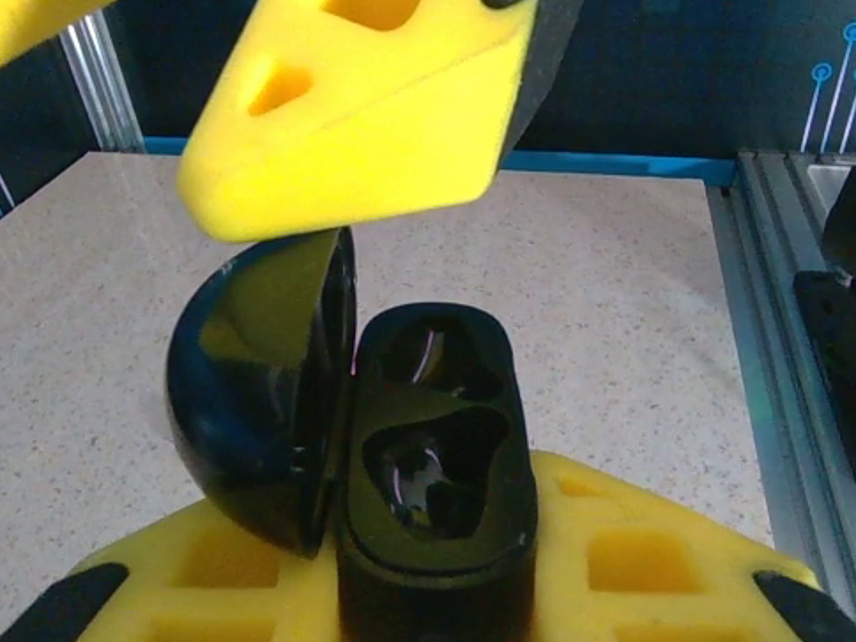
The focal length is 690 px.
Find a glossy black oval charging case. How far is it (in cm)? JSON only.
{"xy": [402, 446], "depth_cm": 7.5}
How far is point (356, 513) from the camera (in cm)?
6.3
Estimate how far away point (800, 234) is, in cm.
58.5
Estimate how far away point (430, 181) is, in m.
0.081
